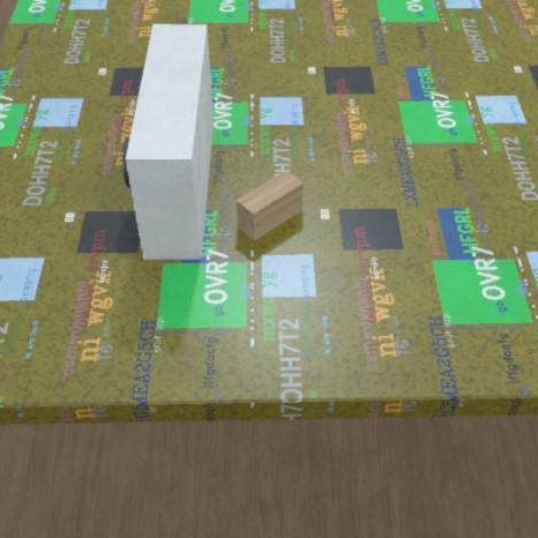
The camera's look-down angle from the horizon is 48 degrees.
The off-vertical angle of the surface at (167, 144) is 90 degrees.
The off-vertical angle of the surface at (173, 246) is 0 degrees.
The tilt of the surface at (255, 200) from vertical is 90 degrees.
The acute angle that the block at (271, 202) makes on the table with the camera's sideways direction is 42 degrees.
